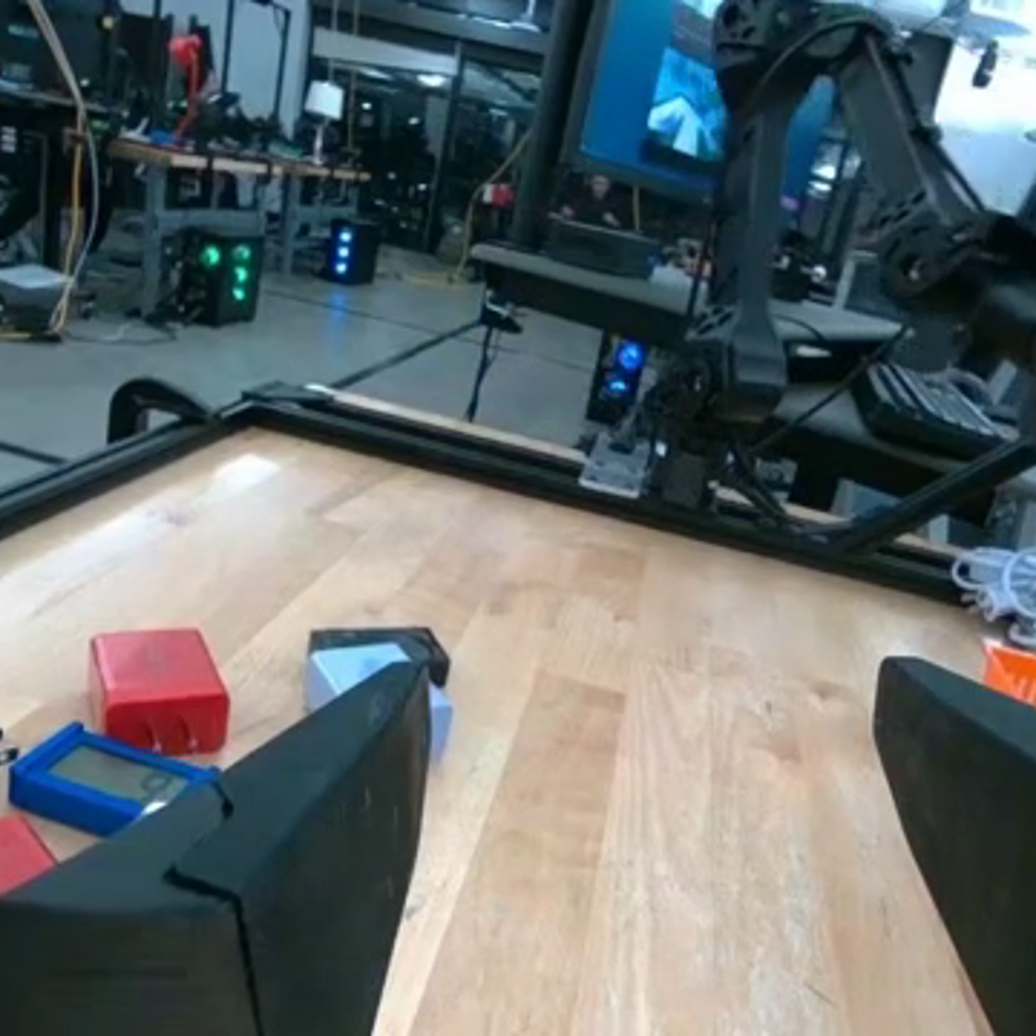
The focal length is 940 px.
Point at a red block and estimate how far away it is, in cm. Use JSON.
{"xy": [156, 680], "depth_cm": 37.0}
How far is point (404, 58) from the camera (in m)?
4.640
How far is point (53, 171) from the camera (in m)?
3.680
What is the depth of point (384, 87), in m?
4.682
